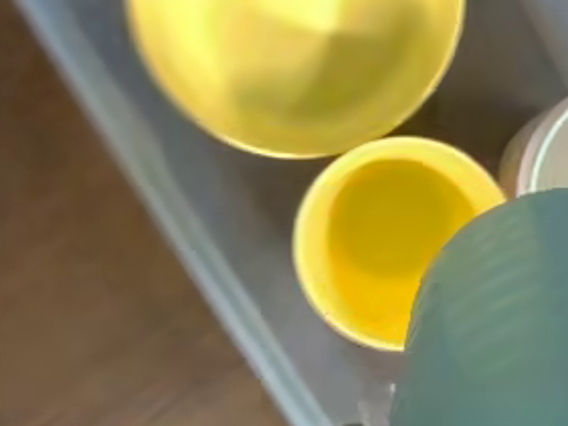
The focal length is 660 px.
Q: Looking at this photo, what's the depth of the point at <47, 33> in cm? Roughly is fine.
A: 33
Q: Looking at this photo, what's the depth of the point at <318, 315> in cm? Roughly is fine.
A: 32
Q: Looking at this photo, what's the depth of the point at <15, 358> in cm? Roughly is fine.
A: 34
Q: Looking at this photo, what's the depth of the point at <429, 11> in cm? Roughly is fine.
A: 25
Q: Looking at this photo, what's the depth of the point at <15, 418> in cm? Roughly is fine.
A: 34
